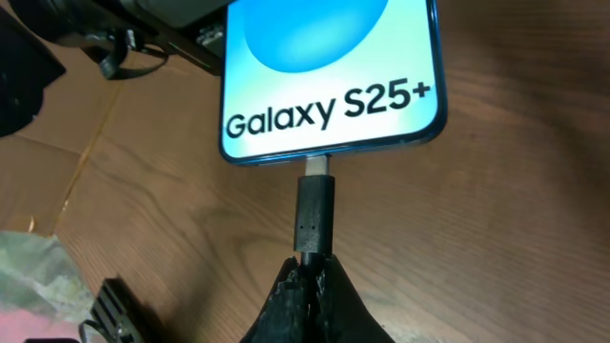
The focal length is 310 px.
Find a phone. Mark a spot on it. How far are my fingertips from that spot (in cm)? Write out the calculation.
Where the fingertips would meet: at (301, 283), depth: about 9.5 cm
Phone: at (334, 77), depth: about 9.2 cm
Ahead = object depth - fingertip depth = 9.2 - 9.5 = -0.3 cm
Right of the fingertips: about 1.0 cm
Down from the fingertips: about -6.2 cm
Total distance = sqrt(ahead^2 + right^2 + down^2) = sqrt((-0.3)^2 + 1.0^2 + (-6.2)^2) = 6.3 cm
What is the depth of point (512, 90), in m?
0.27
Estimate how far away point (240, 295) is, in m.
0.37
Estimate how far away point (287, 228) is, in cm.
35.9
